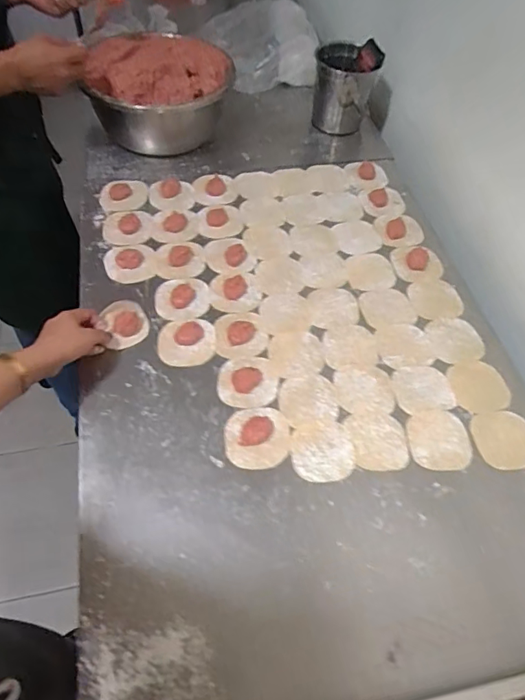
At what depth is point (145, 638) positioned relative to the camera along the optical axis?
478mm

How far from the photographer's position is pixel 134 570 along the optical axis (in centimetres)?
51.2

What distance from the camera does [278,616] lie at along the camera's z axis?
1.646 ft

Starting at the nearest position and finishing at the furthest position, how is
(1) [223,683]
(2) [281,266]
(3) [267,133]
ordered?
(1) [223,683]
(2) [281,266]
(3) [267,133]

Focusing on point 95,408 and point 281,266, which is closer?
point 95,408

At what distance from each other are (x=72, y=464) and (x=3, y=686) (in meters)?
1.014

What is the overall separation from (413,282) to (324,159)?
329 mm

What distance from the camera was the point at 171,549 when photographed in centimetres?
52.5

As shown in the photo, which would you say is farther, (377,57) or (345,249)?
(377,57)

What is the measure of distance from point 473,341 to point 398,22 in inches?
29.09

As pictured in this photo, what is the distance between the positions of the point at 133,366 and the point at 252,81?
2.370 feet

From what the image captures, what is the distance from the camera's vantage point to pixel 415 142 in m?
1.035

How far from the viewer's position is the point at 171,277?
2.474 feet

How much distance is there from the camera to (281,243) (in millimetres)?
803

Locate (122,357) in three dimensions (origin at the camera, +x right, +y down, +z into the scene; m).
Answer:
(-0.191, 0.011, 0.657)

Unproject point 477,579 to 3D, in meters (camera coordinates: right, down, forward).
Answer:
(0.233, 0.248, 0.525)

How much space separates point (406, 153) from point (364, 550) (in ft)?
2.801

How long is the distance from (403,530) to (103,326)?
466 mm

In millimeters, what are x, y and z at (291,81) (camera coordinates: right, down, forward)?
(62, -574, 1031)

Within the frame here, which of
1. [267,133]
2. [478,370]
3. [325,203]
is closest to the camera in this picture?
[478,370]

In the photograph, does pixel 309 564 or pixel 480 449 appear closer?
pixel 309 564

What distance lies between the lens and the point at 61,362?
21.95 inches

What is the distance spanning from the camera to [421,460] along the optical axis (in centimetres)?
60.0
